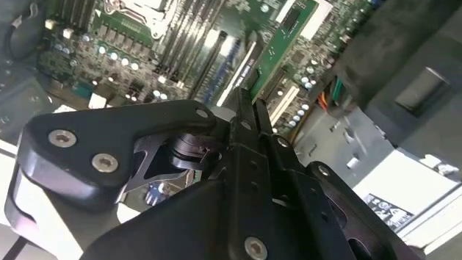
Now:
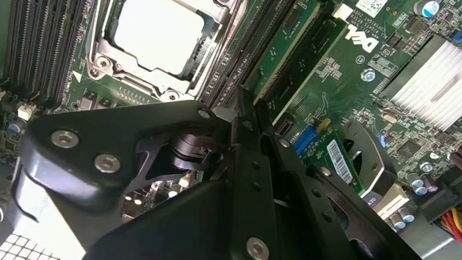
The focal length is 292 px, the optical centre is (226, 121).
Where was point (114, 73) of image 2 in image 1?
[120, 8]
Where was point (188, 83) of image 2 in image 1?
[163, 14]
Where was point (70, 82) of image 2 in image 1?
[94, 17]
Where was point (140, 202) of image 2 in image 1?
[135, 99]
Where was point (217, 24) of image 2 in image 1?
out of view
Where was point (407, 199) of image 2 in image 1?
[298, 89]
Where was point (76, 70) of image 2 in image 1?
[97, 9]
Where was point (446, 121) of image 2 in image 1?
[310, 34]
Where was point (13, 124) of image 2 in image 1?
[57, 44]
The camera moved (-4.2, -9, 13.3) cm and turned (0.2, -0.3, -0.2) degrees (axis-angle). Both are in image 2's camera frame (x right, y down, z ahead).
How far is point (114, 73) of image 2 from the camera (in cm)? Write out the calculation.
Same point in image 1: (120, 8)
Lens distortion: small
Corrected for the turn = (120, 8) rotated by (-0.2, 0.3, 0.2) degrees = (122, 9)
Parallax in y = 9 − 73 = -64 px
Pixels from centre = 9 − 121 = -112 px
Depth = (focal length × move down − pixels from centre × move ahead) / parallax = (292 × (-9) − (-112) × 13.3) / (-64) = (-2628 − (-1489.6)) / (-64) = -1138.4 / (-64) = 17.8 cm
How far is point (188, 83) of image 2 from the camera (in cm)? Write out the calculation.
Same point in image 1: (163, 14)
Lens distortion: small
Corrected for the turn = (163, 14) rotated by (-0.2, 0.3, 0.2) degrees = (165, 15)
Parallax in y = 15 − 83 = -68 px
Pixels from centre = 15 − 121 = -106 px
Depth = (focal length × move down − pixels from centre × move ahead) / parallax = (292 × (-9) − (-106) × 13.3) / (-68) = (-2628 − (-1409.8)) / (-68) = -1218.2 / (-68) = 17.9 cm
